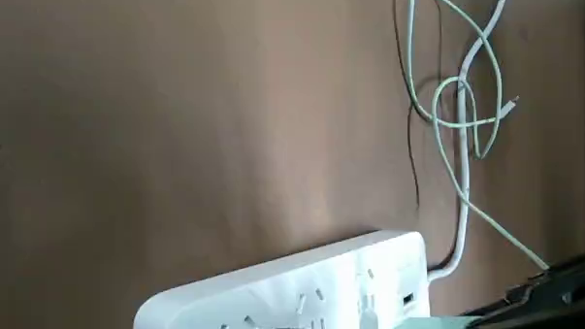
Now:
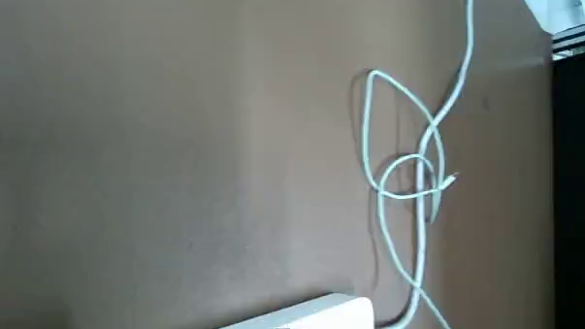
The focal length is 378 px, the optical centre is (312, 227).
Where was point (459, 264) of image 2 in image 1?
[500, 208]
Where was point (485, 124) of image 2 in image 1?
[524, 56]
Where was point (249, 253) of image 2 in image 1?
[290, 176]
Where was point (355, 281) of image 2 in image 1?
[401, 219]
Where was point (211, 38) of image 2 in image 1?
out of view
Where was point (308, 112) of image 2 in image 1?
[346, 15]
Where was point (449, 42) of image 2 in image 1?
out of view
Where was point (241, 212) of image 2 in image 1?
[278, 126]
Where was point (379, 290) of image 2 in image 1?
[423, 228]
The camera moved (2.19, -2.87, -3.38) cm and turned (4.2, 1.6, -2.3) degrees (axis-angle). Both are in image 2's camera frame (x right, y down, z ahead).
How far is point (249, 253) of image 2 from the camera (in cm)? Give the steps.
Same point in image 1: (290, 176)
Lens distortion: small
Without the rotation = (290, 176) rotated by (-4.2, -1.6, 2.3) degrees = (281, 203)
Shift in y = 203 - 253 = -50 px
Pixels from centre = 203 - 227 = -24 px
Depth = (focal length · move down - pixels from centre · move ahead) / shift = (378 · (-2.87) - (-24) · (-3.38)) / (-50) = (-1084.86 - 81.12) / (-50) = -1165.98 / (-50) = 23.3 cm
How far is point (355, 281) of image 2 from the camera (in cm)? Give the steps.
Same point in image 1: (401, 219)
Lens distortion: small
Without the rotation = (401, 219) rotated by (-4.2, -1.6, 2.3) degrees = (390, 250)
Shift in x = 390 - 355 = 35 px
Pixels from centre = 390 - 312 = 78 px
Depth = (focal length · move right - pixels from centre · move ahead) / shift = (378 · 2.19 - 78 · (-3.38)) / 35 = (827.82 - (-263.64)) / 35 = 1091.46 / 35 = 31.2 cm
